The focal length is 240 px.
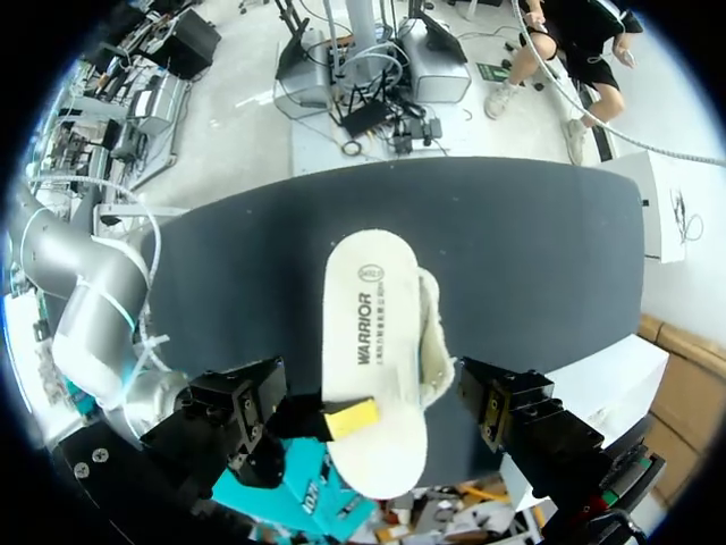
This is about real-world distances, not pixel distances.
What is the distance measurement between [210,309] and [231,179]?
38.16 inches

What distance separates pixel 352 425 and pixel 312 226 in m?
0.26

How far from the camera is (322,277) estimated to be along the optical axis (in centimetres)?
33.6

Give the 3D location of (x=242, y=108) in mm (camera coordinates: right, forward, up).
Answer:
(-722, 962, 973)

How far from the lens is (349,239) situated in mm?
160

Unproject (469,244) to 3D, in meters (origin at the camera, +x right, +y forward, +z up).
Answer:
(0.141, 0.316, 0.049)

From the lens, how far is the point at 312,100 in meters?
0.77

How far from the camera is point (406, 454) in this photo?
160mm

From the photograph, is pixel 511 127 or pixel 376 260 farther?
pixel 511 127

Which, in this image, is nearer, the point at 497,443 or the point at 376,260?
the point at 497,443

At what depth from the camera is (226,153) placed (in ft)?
3.30

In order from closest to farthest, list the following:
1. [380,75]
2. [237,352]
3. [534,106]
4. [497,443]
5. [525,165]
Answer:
[497,443] → [525,165] → [237,352] → [380,75] → [534,106]

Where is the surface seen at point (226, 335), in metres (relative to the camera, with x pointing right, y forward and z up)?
(-0.255, 0.366, -0.100)

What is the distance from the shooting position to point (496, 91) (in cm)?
83.0

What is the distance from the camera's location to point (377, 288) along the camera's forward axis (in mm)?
160

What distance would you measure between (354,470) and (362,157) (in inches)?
40.00

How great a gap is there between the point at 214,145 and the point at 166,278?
43.26 inches

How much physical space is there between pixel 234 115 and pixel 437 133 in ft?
3.66

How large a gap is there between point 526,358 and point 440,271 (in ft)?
0.75

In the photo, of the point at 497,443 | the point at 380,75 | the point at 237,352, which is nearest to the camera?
the point at 497,443

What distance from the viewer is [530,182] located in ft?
0.96

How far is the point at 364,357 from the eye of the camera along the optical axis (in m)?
0.16

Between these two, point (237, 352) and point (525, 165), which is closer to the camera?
point (525, 165)
